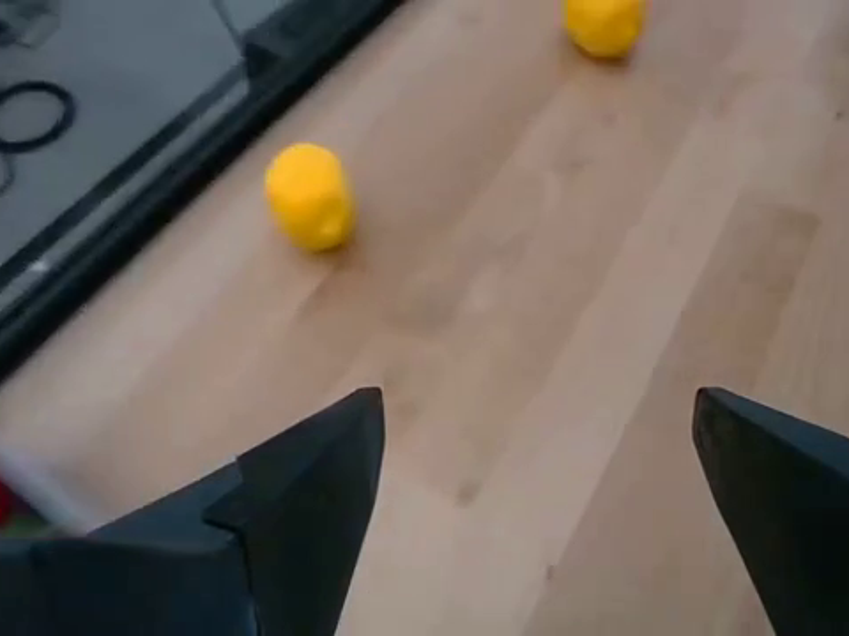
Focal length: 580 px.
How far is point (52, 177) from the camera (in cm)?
158.4
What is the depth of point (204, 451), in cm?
28.5
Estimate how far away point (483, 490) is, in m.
0.270
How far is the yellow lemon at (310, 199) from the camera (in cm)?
33.2
